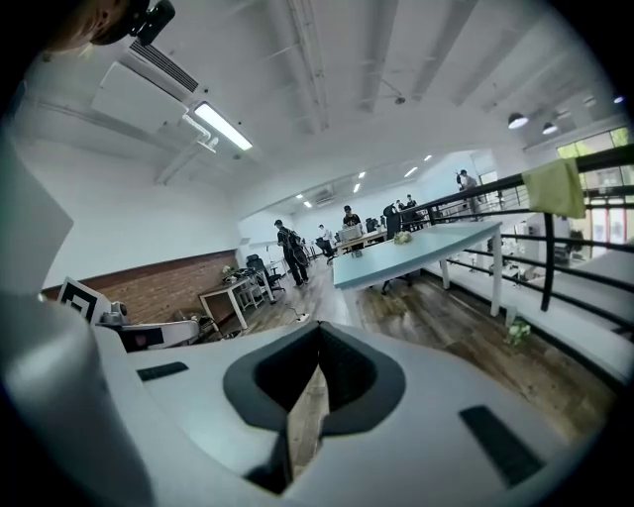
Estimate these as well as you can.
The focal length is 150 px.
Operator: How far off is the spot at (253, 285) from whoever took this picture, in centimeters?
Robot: 322.2 cm.
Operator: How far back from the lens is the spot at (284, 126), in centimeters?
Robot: I'd say 249.6 cm.
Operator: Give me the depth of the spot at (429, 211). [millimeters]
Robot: Its depth is about 1615 mm.
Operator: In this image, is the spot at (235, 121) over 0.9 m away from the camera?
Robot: Yes.
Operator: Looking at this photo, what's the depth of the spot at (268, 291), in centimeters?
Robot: About 314.3 cm from the camera.
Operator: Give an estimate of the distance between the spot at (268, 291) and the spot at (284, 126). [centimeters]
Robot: About 351.5 cm apart.
